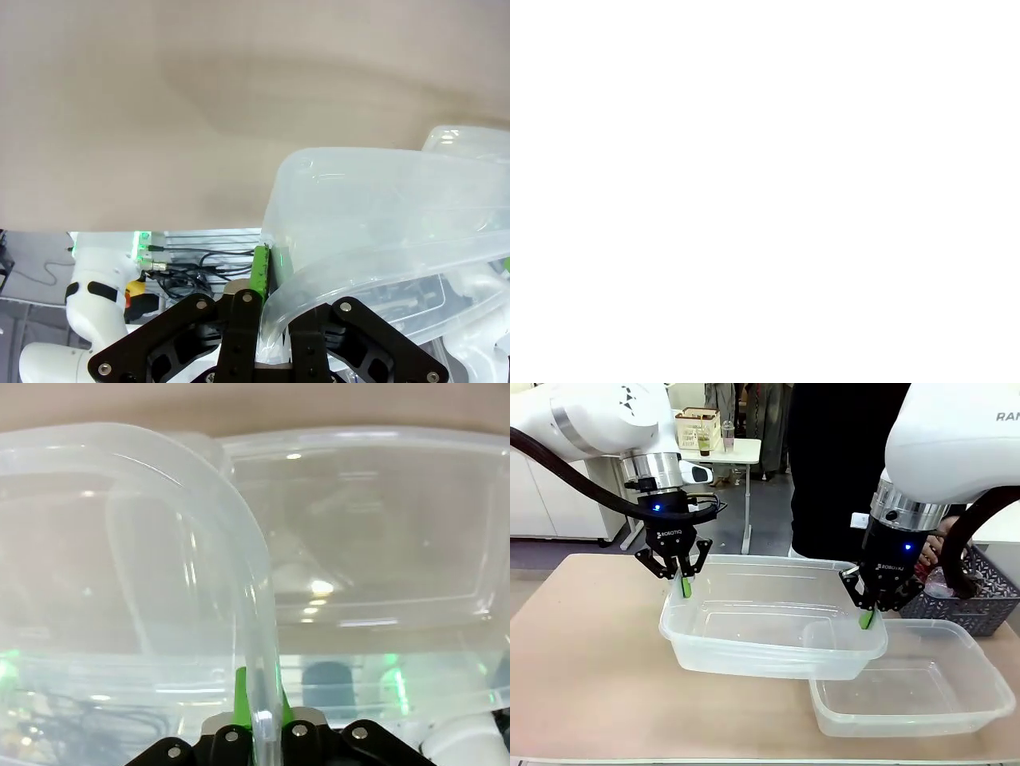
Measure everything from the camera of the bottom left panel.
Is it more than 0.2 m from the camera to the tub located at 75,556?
Yes.
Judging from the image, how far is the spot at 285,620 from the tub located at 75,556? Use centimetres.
19.7
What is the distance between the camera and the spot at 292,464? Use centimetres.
28.0
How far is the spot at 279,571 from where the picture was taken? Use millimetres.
324
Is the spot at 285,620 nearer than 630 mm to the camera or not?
Yes.
